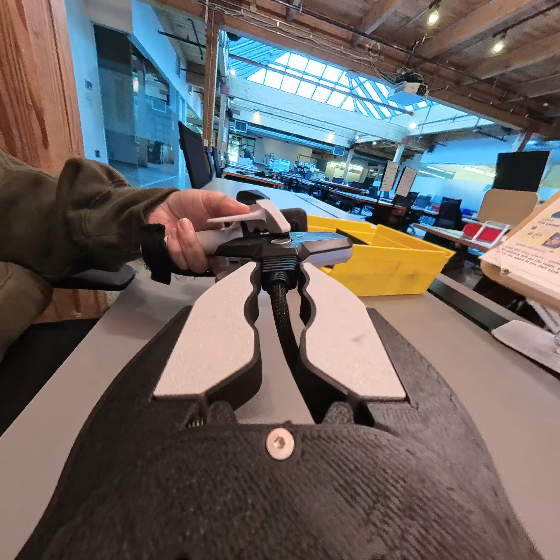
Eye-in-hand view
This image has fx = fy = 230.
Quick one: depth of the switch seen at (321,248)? About 16.2cm
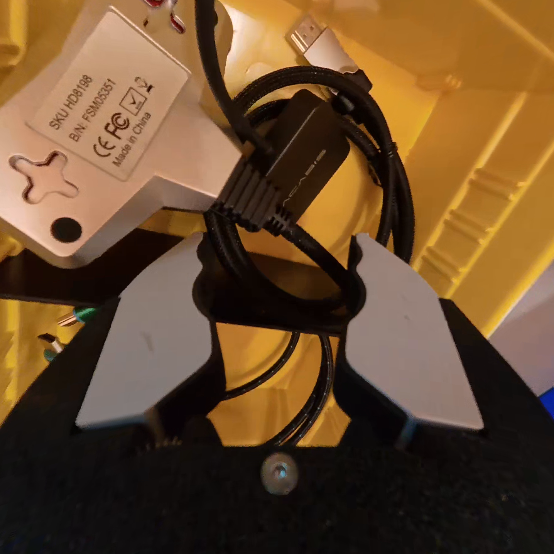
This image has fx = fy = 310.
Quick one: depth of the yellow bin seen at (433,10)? About 10.7cm
